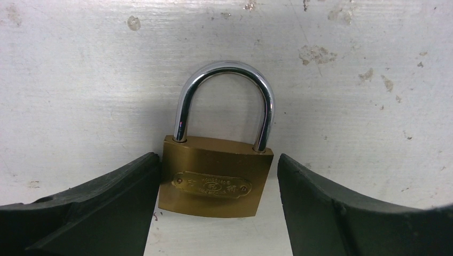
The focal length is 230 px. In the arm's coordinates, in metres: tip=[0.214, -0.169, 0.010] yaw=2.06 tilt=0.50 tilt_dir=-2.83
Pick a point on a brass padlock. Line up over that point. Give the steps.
Brass padlock: at (214, 168)
Spot straight below the gripper: (217, 157)
Offset right in the image ≈ -0.002 m
Offset up in the image ≈ 0.000 m
Image right, in the arm's axes = (cos(yaw), sin(yaw)) = (cos(2.06), sin(2.06)) = (-0.470, 0.883)
Image up, in the arm's axes = (-sin(yaw), cos(yaw)) = (-0.883, -0.470)
Move = offset right × image right + offset up × image up = -0.002 × (-0.470, 0.883) + 0.000 × (-0.883, -0.470) = (0.001, -0.002) m
Goal = tip + move = (0.214, -0.169) + (0.001, -0.002) = (0.215, -0.171) m
Length of the move = √(0.001² + (-0.002)²) = 0.002 m
Lined up before moving (within 0.02 m)? 0.002 < 0.02, so yes
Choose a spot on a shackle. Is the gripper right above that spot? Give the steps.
Shackle: at (224, 66)
Spot straight below the gripper: (217, 157)
Offset right in the image ≈ 0.005 m
Offset up in the image ≈ 0.056 m
Image right, in the arm's axes = (cos(yaw), sin(yaw)) = (cos(2.06), sin(2.06)) = (-0.470, 0.883)
Image up, in the arm's axes = (-sin(yaw), cos(yaw)) = (-0.883, -0.470)
Move = offset right × image right + offset up × image up = 0.005 × (-0.470, 0.883) + 0.056 × (-0.883, -0.470) = (-0.052, -0.022) m
Goal = tip + move = (0.214, -0.169) + (-0.052, -0.022) = (0.162, -0.191) m
Length of the move = √((-0.052)² + (-0.022)²) = 0.056 m
Lined up (within 0.02 m)? 0.056 ≥ 0.02, so no
